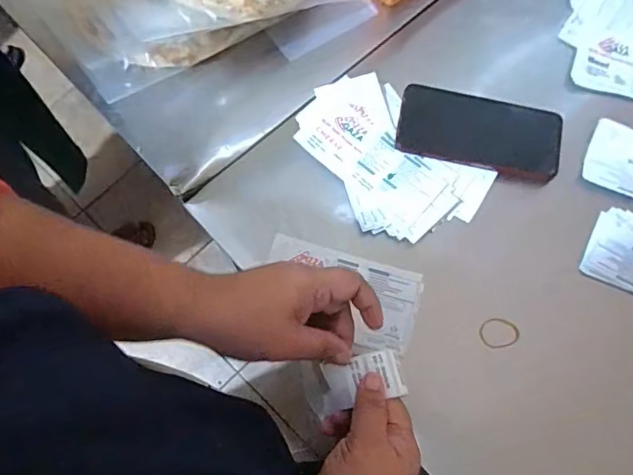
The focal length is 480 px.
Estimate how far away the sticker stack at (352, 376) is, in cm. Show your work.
Edges: (327, 390), (400, 372)
Actual size across the view ≈ 5.5 cm
Size in pixels = √((400 − 327)² + (390 − 372)²) = 75 px
Depth = focal length × actual size ÷ size in pixels = 480 × 5.5 ÷ 75 = 35.2 cm
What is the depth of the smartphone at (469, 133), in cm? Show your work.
Edges: (398, 118), (560, 152)
Actual size across the view ≈ 17.1 cm
Size in pixels = √((560 − 398)² + (152 − 118)²) = 166 px
Depth = focal length × actual size ÷ size in pixels = 480 × 17.1 ÷ 166 = 49.4 cm
